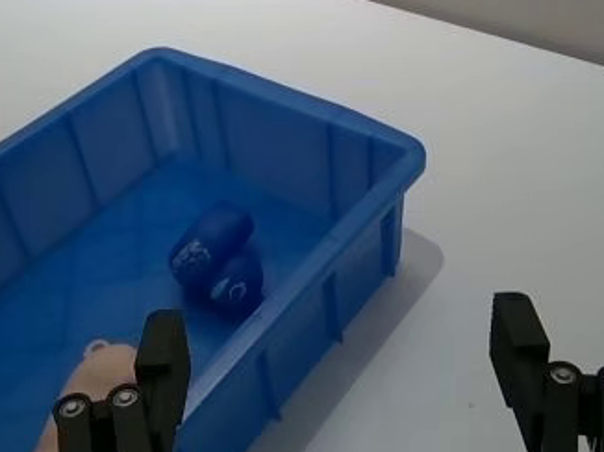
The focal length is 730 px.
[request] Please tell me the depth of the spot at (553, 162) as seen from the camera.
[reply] 16.7 in
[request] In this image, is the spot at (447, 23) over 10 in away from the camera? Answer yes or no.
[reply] yes
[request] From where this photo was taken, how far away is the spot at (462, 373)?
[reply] 13.0 in
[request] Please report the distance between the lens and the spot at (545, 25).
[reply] 19.9 in
